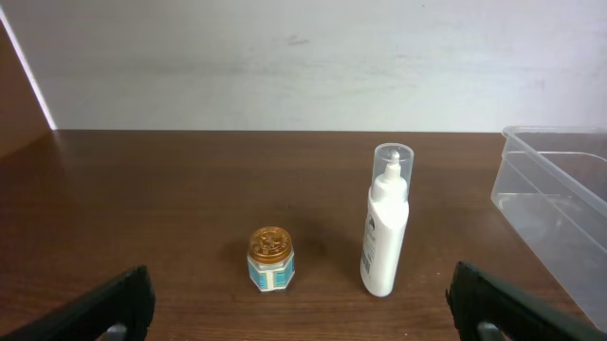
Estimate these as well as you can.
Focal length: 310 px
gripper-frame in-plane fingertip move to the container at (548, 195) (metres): right: 0.25; down: 0.09
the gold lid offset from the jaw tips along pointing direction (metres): 0.14
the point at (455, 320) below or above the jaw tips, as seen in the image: below
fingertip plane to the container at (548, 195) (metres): 0.20
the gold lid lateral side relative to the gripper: left
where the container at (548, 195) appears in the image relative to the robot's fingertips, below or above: above
